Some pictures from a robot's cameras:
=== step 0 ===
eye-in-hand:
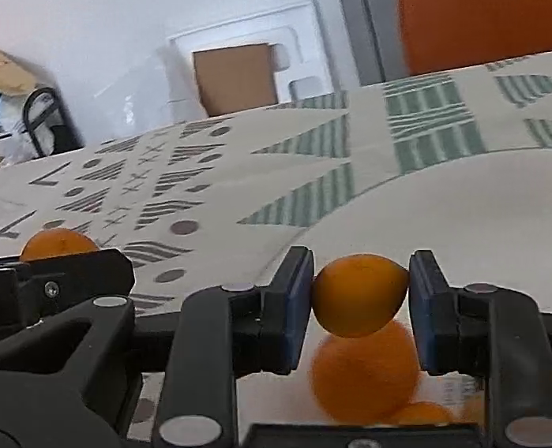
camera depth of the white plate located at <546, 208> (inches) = 9.7
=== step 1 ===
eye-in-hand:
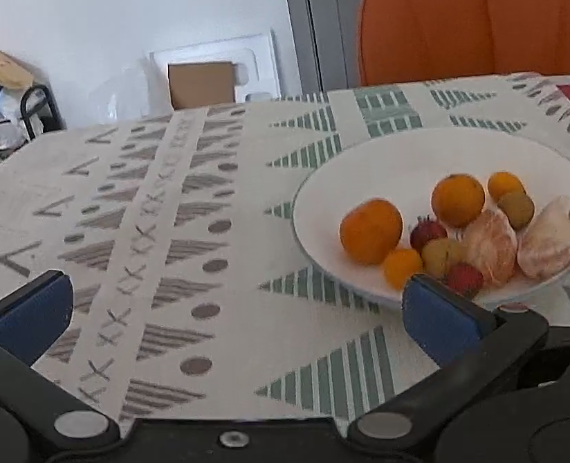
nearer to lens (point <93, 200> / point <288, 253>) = point <288, 253>
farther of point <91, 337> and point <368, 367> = point <91, 337>
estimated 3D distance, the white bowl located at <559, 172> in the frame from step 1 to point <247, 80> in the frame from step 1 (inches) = 61.8
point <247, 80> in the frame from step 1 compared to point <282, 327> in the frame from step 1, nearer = point <282, 327> in the frame from step 1
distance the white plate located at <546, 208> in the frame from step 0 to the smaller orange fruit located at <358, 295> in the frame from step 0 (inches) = 6.4
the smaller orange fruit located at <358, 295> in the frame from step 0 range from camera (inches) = 4.8
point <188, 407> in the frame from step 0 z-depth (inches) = 2.7
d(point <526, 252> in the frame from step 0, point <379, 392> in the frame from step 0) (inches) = 4.0
